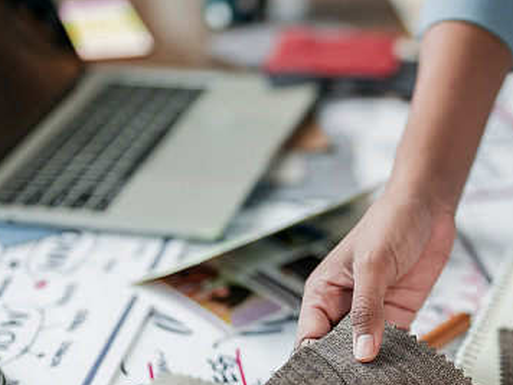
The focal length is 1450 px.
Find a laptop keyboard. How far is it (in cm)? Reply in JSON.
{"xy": [98, 147], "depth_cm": 110.5}
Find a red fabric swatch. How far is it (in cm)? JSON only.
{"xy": [333, 54], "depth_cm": 129.1}
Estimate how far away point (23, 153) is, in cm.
107.8
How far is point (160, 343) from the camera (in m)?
0.914
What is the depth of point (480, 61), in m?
0.982
